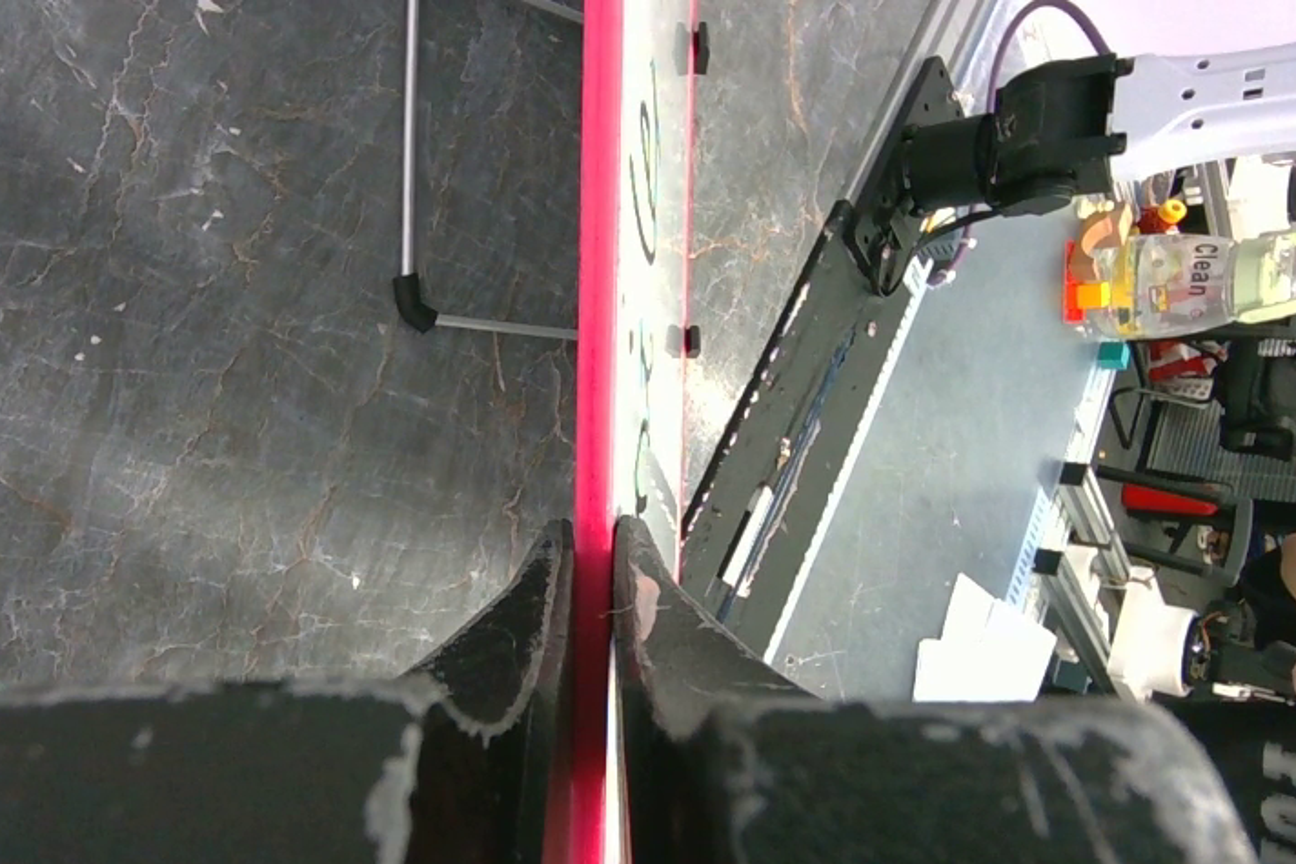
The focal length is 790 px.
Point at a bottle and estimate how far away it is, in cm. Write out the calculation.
Position in the image: (1189, 282)
Edges: (1219, 237), (1222, 325)
Size in the image = sqrt((1222 - 1219)^2 + (325 - 237)^2) = 88 px
True size ≈ 9.2 cm
Distance = focal length * true size / size in the image = 790 * 9.2 / 88 = 82.6 cm
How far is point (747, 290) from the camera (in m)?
0.49
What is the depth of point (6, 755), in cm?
3.4
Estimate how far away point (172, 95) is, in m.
0.27
